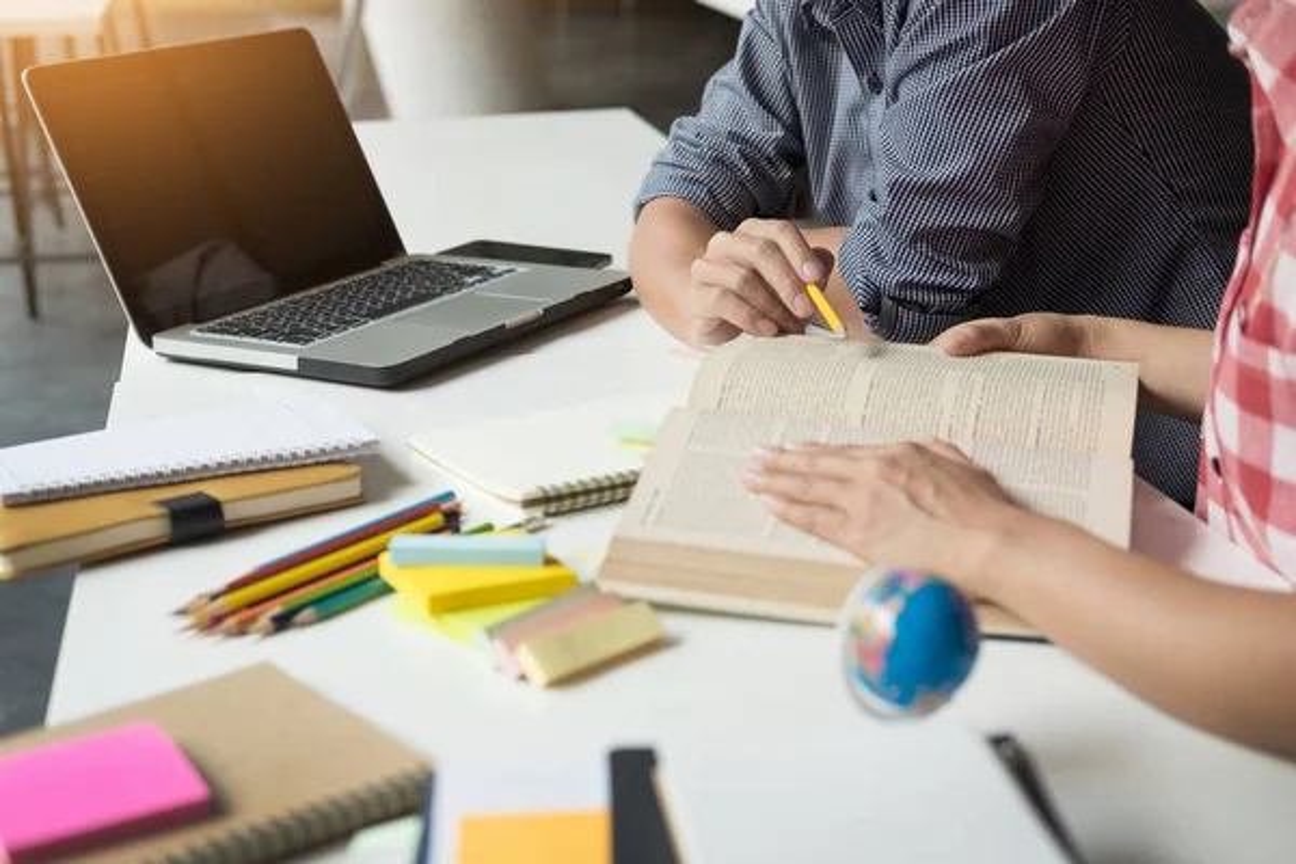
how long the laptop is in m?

Looks like 0.32 m.

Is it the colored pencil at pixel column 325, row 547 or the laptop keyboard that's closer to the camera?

The colored pencil, I think.

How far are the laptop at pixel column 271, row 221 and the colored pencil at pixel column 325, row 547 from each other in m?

Best guess: 0.45 m.

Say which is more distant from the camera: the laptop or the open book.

That's the laptop.

